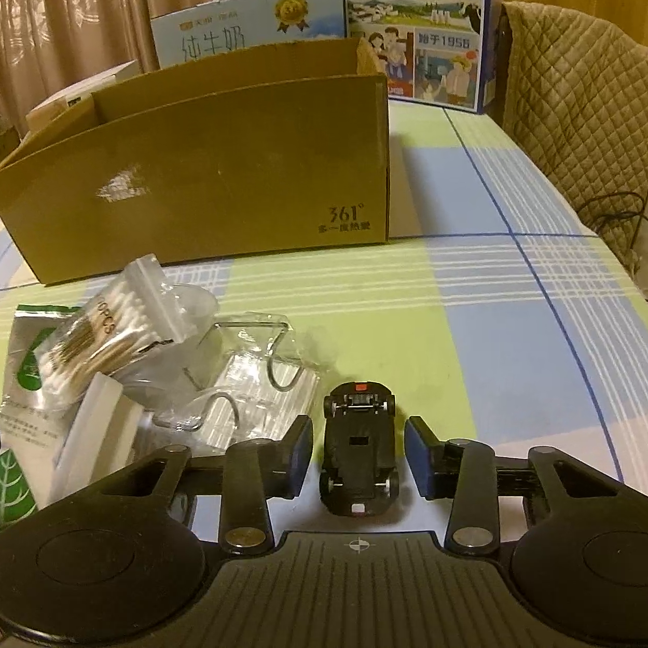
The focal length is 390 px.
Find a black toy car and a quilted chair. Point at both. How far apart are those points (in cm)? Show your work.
Black toy car: pixel (359, 450), depth ≈ 14.2 cm
Quilted chair: pixel (582, 109), depth ≈ 54.8 cm
Offset in the image plane ≈ 62.3 cm
Depth offset = 54.8 - 14.2 = 40.6 cm
Straight-line distance = sqrt(offset in the image plane^2 + depth offset^2) = sqrt(62.3^2 + 40.6^2) = 74.4 cm
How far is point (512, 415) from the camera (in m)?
0.192
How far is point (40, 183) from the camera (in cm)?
20.6
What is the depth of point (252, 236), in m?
0.274
